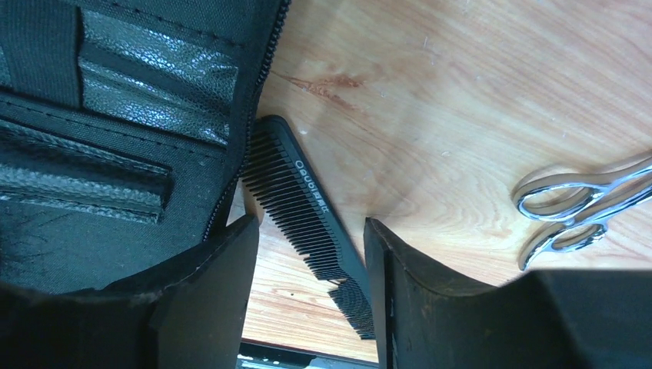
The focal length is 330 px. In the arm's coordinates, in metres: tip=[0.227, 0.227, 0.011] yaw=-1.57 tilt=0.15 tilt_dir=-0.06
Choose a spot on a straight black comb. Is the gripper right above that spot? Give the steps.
Straight black comb: at (279, 178)
Spot straight below the gripper: (309, 222)
Gap right in the image ≈ -0.011 m
Gap up in the image ≈ 0.028 m
Image right, in the arm's axes = (cos(yaw), sin(yaw)) = (cos(-1.57), sin(-1.57)) = (0.001, -1.000)
Image up, in the arm's axes = (-sin(yaw), cos(yaw)) = (1.000, 0.001)
Move = gap right * image right + gap up * image up = -0.011 * (0.001, -1.000) + 0.028 * (1.000, 0.001) = (0.028, 0.011) m
Goal = tip + move = (0.227, 0.227) + (0.028, 0.011) = (0.255, 0.238) m
Length of the move = sqrt(0.028^2 + 0.011^2) = 0.030 m
Lined up (within 0.02 m)? 0.030 >= 0.02, so no
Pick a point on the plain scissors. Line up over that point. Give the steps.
Plain scissors: at (578, 230)
Spot straight below the gripper: (309, 222)
Gap right in the image ≈ 0.125 m
Gap up in the image ≈ -0.007 m
Image right, in the arm's axes = (cos(yaw), sin(yaw)) = (cos(-1.57), sin(-1.57)) = (0.001, -1.000)
Image up, in the arm's axes = (-sin(yaw), cos(yaw)) = (1.000, 0.001)
Move = gap right * image right + gap up * image up = 0.125 * (0.001, -1.000) + (-0.007) * (1.000, 0.001) = (-0.007, -0.125) m
Goal = tip + move = (0.227, 0.227) + (-0.007, -0.125) = (0.220, 0.102) m
Length of the move = sqrt((-0.007)^2 + (-0.125)^2) = 0.125 m
Lined up before moving (within 0.02 m)? 0.125 >= 0.02, so no
